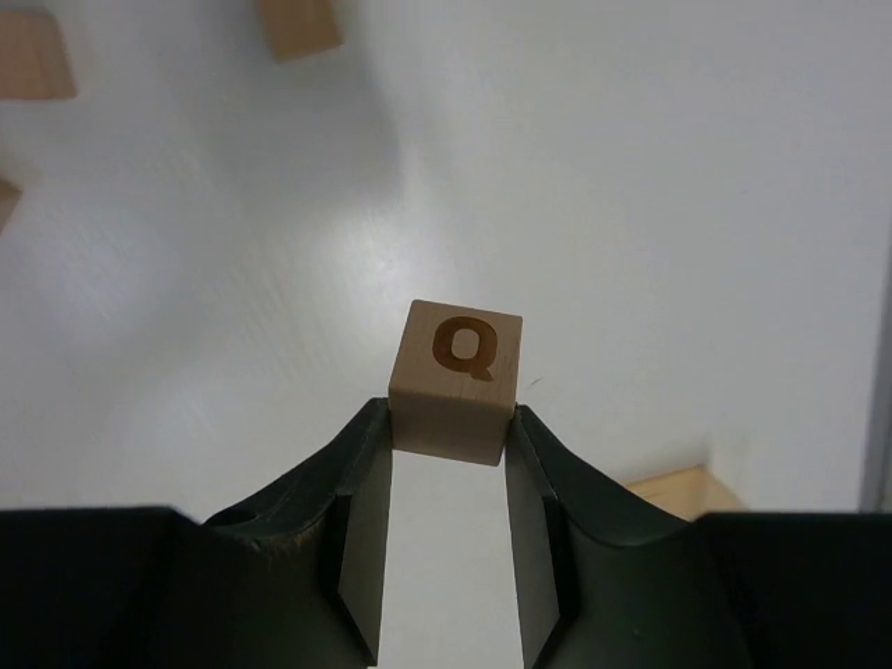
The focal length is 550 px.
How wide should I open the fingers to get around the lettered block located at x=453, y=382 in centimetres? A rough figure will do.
about 3cm
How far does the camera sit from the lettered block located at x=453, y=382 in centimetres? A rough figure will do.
about 13cm
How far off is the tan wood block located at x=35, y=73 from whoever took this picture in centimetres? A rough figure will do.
about 21cm
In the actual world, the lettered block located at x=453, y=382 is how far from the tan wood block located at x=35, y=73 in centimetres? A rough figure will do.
about 21cm
